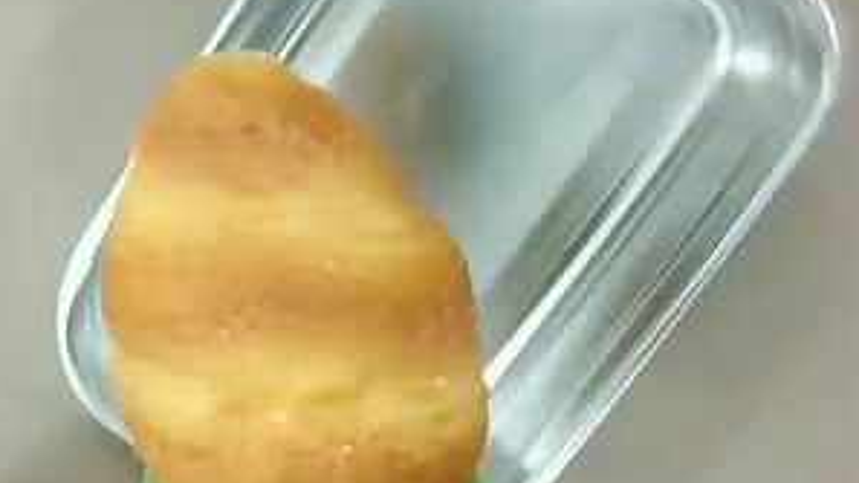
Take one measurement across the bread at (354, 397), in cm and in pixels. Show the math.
Physical span ~ 4.1 cm
Edge pixels: (134, 431), (480, 379)
Span in pixels = sqrt((480 - 134)**2 + (431 - 379)**2) = 350 px
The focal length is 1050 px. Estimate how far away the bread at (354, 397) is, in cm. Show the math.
Depth = focal length * physical span / span in pixels = 1050 * 4.1 / 350 = 12.3 cm
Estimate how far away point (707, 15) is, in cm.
26.4
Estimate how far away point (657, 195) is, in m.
0.282
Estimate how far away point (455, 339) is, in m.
0.122
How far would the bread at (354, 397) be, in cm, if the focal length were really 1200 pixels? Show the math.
Depth = focal length * physical span / span in pixels = 1200 * 4.1 / 350 = 14.1 cm
